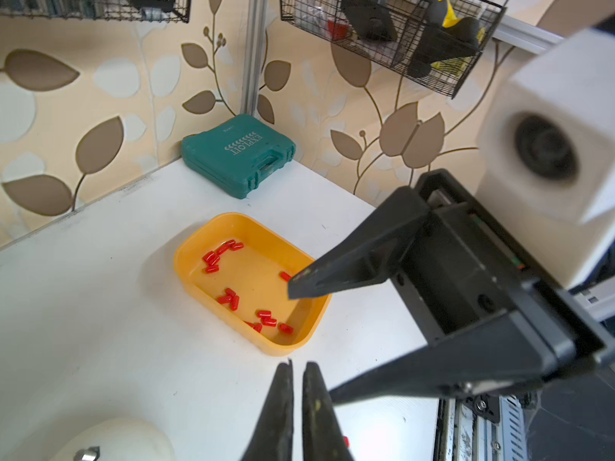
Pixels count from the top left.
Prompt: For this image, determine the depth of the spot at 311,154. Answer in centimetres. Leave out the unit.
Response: 80.1

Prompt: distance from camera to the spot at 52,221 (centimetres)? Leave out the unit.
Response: 44.0

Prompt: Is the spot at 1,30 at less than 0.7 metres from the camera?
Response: Yes.

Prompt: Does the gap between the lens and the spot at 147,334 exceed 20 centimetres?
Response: Yes.

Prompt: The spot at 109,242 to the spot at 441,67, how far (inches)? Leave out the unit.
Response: 25.4

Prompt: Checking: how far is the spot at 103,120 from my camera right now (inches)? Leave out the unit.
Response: 17.7

